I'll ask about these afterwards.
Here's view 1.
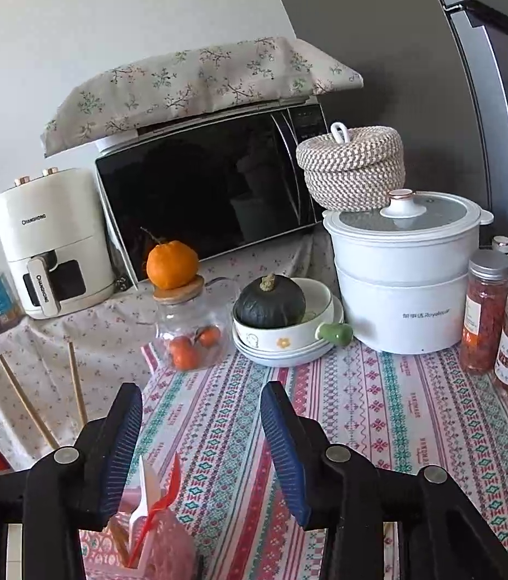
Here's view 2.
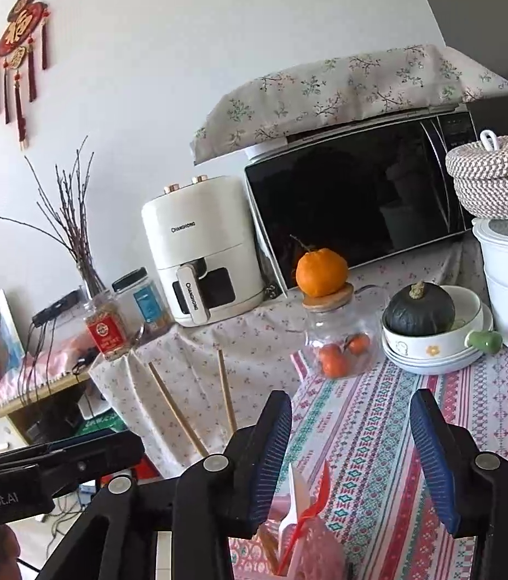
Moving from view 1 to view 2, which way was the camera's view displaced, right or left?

left

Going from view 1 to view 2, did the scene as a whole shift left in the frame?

no

